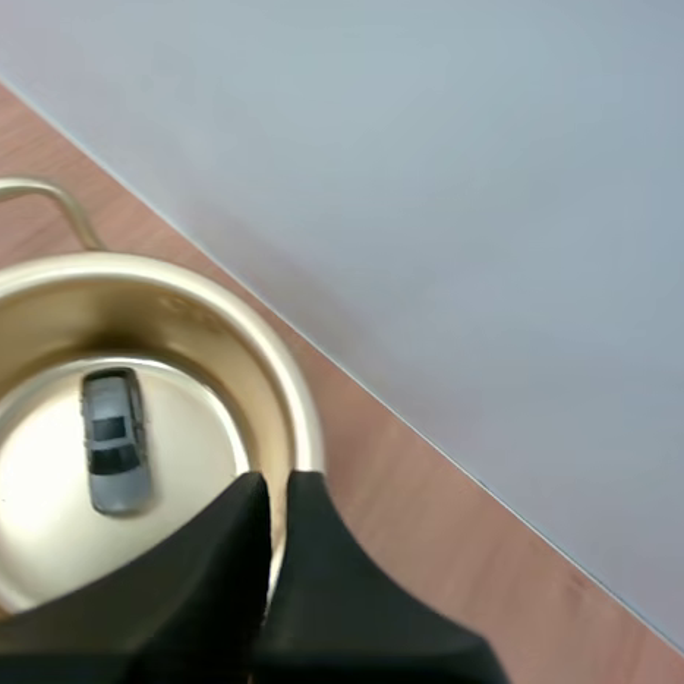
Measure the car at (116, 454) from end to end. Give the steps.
Actual size ≈ 6.7 cm
Opposite edges: (107, 369), (124, 515)
Size in pixels = √((124 − 107)² + (515 − 369)²) = 147 px
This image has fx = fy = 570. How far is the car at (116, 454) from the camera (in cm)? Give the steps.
Depth = focal length × actual size / size in pixels = 570 × 6.7 / 147 = 26.0 cm
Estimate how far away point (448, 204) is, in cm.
18.2
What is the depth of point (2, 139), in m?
0.313
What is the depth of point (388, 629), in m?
0.055
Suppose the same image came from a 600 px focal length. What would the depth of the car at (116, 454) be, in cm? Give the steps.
Depth = focal length × actual size / size in pixels = 600 × 6.7 / 147 = 27.3 cm
